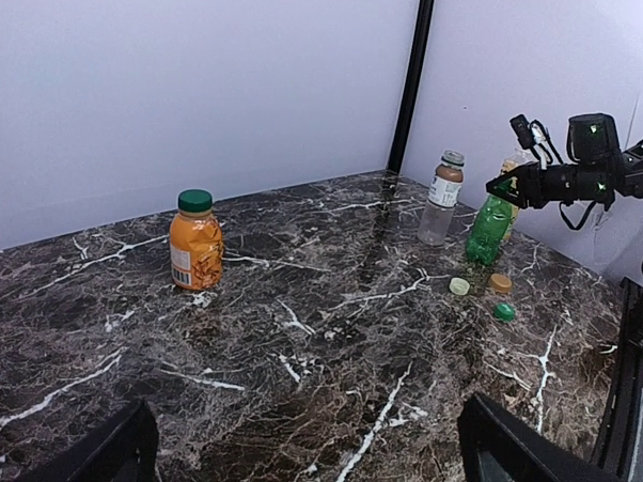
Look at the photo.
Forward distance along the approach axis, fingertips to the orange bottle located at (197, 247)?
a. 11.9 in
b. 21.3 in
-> a
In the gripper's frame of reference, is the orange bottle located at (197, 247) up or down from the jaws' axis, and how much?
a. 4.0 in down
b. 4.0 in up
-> a
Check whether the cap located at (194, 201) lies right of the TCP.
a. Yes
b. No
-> b
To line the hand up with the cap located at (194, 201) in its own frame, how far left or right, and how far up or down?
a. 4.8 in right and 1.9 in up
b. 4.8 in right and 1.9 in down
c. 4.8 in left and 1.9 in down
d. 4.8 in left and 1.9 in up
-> c
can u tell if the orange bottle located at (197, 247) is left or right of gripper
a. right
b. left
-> b
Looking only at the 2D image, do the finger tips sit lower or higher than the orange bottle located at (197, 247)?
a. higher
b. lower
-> b
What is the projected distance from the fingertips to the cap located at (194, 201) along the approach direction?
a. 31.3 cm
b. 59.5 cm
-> a
